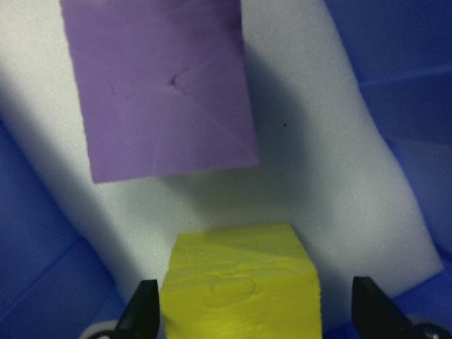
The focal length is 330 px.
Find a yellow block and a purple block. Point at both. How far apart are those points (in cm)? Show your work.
Yellow block: pixel (239, 282), depth ~ 12.2 cm
Purple block: pixel (159, 63), depth ~ 10.5 cm
Gap in the image plane ~ 8.1 cm
Depth gap = 12.2 - 10.5 = 1.7 cm
Distance = sqrt(gap in the image plane**2 + depth gap**2) = sqrt(8.1**2 + 1.7**2) = 8.3 cm
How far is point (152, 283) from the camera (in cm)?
13.5
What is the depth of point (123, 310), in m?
0.180
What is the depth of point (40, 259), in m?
0.146
